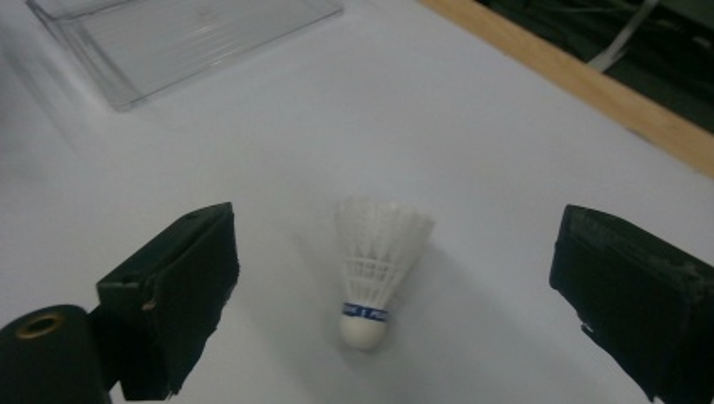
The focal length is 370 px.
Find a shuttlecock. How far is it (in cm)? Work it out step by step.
Location: (383, 229)
Endpoints: (340, 325), (391, 202)
Span in pixels = sqrt((391 - 340)**2 + (325 - 202)**2) = 133 px
Actual span ~ 7.3 cm
Depth = focal length * actual span / span in pixels = 370 * 7.3 / 133 = 20.3 cm
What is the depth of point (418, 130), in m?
0.310
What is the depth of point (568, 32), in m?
1.559
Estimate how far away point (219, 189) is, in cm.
26.1
